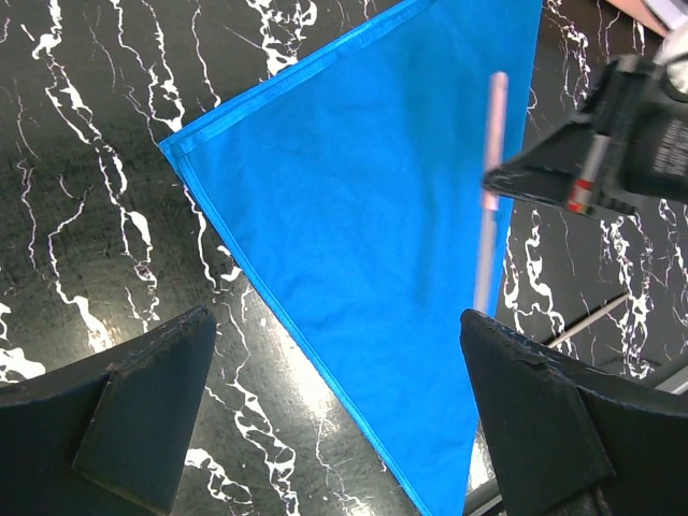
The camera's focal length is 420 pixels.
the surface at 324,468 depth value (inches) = 15.0
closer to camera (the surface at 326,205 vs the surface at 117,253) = surface at 117,253
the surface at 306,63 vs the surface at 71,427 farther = surface at 306,63
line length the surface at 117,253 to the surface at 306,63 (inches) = 8.6
